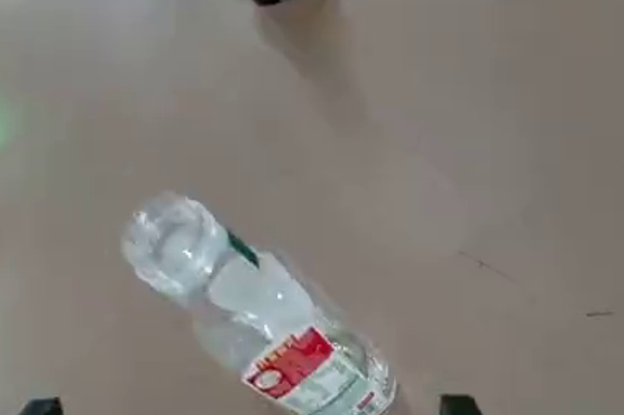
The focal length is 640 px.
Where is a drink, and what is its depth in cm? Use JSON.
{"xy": [260, 319], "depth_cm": 29.7}
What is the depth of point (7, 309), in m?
0.620
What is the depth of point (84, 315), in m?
0.563
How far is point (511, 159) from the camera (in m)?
0.450
